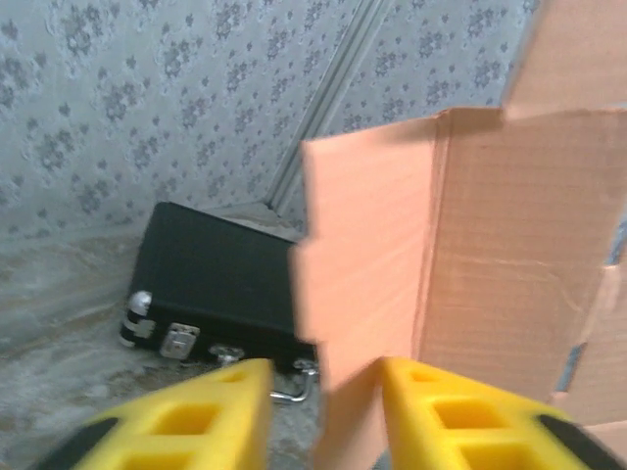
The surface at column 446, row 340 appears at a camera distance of 11 centimetres.
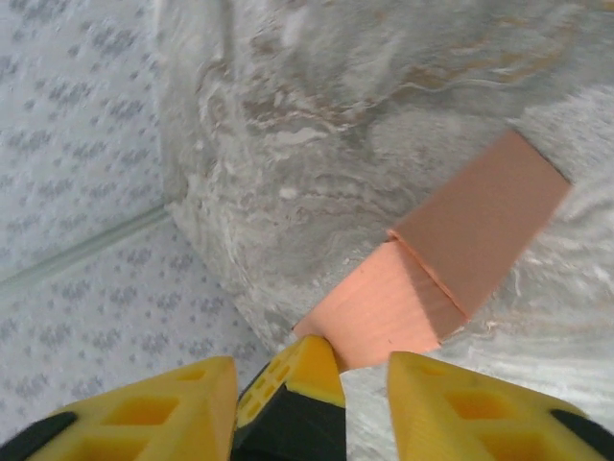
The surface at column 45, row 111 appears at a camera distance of 46 centimetres.
